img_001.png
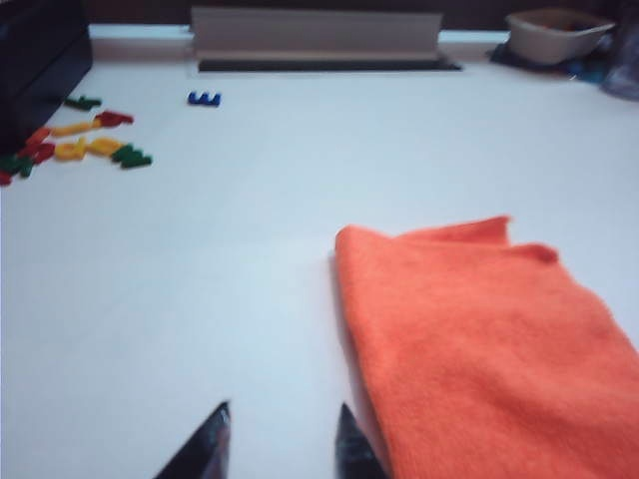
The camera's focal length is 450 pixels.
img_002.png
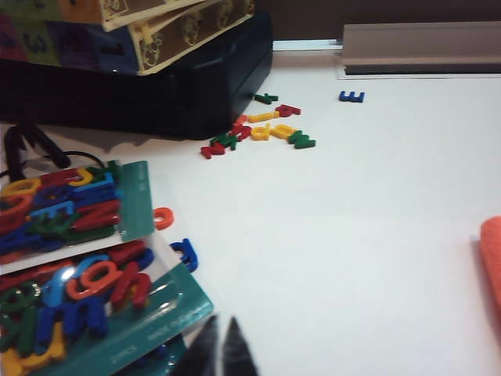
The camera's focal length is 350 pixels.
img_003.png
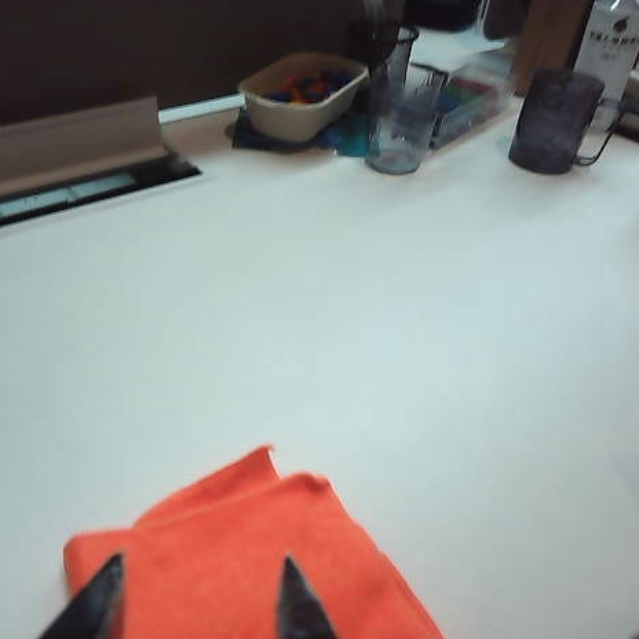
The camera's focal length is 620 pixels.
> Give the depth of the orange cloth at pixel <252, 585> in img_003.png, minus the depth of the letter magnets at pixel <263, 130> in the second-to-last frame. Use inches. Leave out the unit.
-4.3
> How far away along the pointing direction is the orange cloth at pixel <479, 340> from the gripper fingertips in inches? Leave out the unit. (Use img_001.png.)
4.7
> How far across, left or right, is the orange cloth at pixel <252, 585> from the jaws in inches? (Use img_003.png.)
right: 0.1
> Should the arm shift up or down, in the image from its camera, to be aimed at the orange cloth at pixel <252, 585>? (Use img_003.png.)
down
